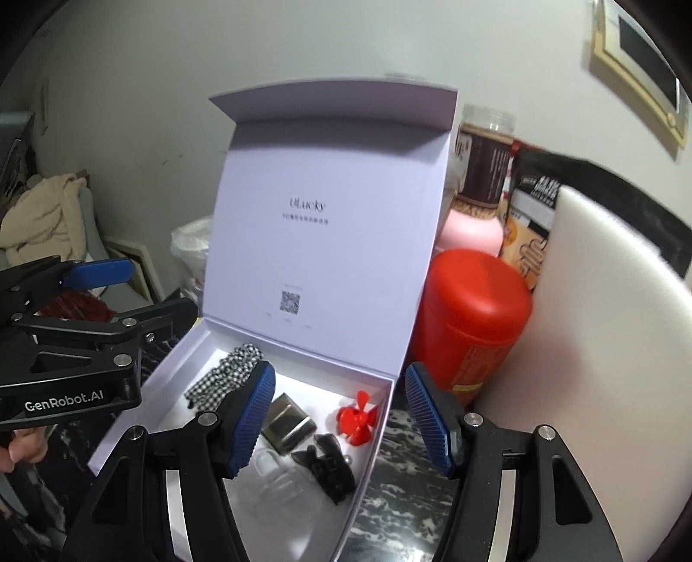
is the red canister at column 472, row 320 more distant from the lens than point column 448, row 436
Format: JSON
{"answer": true}
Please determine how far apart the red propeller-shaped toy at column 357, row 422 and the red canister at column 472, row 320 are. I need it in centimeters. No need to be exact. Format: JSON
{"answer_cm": 14}
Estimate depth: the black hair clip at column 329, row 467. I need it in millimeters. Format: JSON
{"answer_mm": 192}
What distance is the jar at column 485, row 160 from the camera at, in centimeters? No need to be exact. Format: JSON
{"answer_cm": 21}
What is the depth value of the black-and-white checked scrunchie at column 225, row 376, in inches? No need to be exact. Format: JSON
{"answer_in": 9}
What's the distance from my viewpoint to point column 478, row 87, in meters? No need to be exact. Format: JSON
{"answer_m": 0.23}
